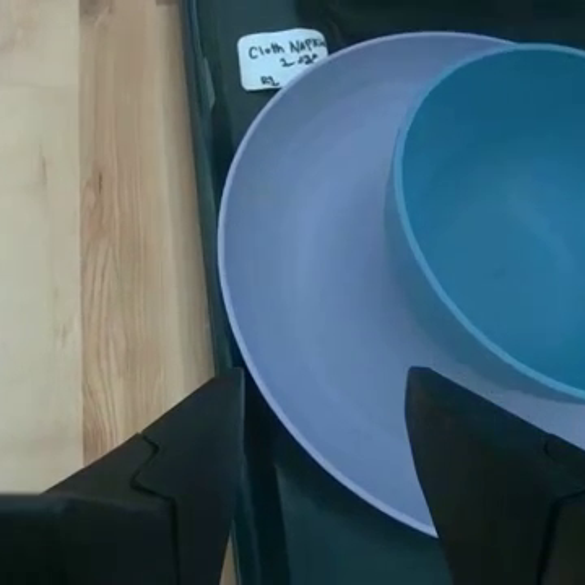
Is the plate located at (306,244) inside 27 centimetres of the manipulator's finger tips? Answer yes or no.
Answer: Yes.
